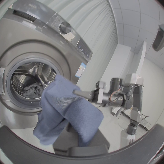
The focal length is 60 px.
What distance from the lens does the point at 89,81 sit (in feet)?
6.13

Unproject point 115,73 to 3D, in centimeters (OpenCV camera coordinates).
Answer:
(152.0, -39.5, 231.2)

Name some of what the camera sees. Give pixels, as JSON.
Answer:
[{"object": "cloth", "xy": [67, 107]}]

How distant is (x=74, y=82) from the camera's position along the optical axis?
43.8 cm

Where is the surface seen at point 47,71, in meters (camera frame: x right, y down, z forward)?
(-0.360, -0.107, 0.503)

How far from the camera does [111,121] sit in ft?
3.77

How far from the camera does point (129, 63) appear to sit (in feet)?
6.77

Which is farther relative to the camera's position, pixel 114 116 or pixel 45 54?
pixel 114 116

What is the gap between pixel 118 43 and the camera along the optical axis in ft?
7.36

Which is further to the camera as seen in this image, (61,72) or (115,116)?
(115,116)

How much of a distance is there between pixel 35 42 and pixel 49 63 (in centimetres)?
11.6

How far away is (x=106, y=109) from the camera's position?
1659 mm

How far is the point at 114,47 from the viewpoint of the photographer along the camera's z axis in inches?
83.66

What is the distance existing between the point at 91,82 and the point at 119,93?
70.52 inches

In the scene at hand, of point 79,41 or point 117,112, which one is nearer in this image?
point 79,41

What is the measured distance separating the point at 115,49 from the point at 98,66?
1.66 meters

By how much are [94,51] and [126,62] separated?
1978mm
